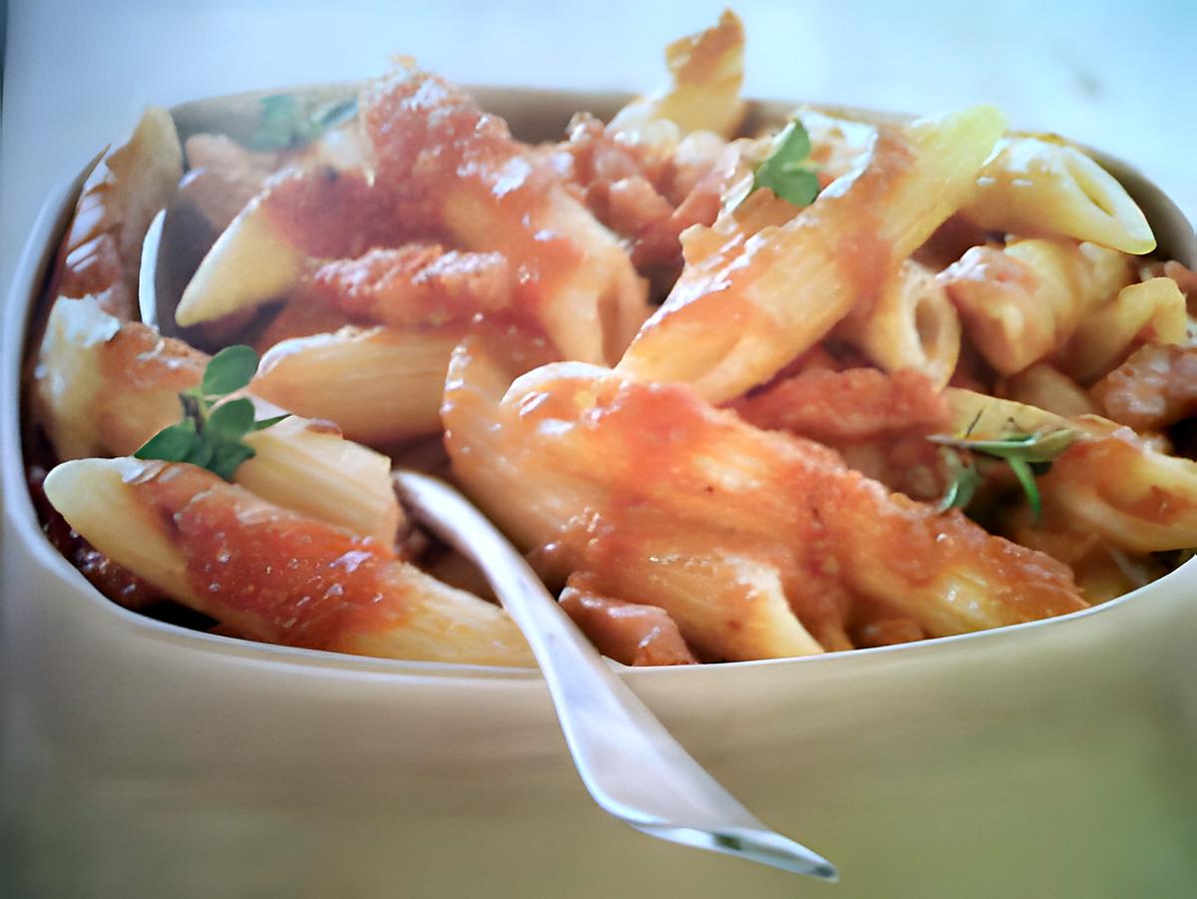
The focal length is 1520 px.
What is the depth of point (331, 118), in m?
0.174
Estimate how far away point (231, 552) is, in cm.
14.5
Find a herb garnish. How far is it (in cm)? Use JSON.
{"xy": [213, 418], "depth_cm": 15.2}
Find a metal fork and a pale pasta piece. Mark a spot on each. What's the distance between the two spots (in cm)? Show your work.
Metal fork: pixel (605, 705), depth ≈ 13.7 cm
Pale pasta piece: pixel (275, 567), depth ≈ 14.5 cm
Gap in the image plane ≈ 3.4 cm
Depth gap = 14.5 − 13.7 = 0.8 cm
Straight-line distance = √(gap in the image plane² + depth gap²) = √(3.4² + 0.8²) = 3.5 cm
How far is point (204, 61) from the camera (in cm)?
17.1
